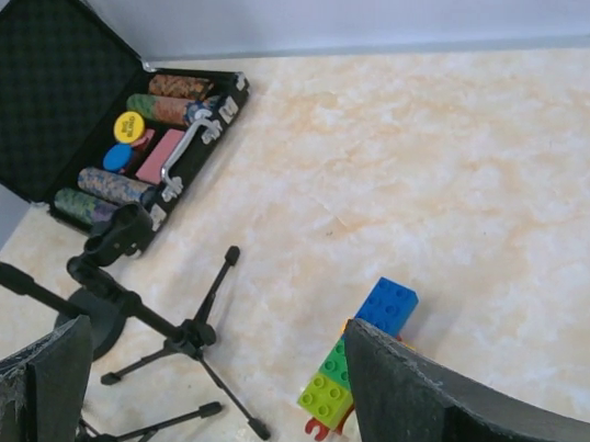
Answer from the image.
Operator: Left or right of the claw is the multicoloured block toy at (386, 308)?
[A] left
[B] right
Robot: B
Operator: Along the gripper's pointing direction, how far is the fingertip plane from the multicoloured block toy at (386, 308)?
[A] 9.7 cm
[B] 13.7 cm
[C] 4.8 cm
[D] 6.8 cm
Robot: B
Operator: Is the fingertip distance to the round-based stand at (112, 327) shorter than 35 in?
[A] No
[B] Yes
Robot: B
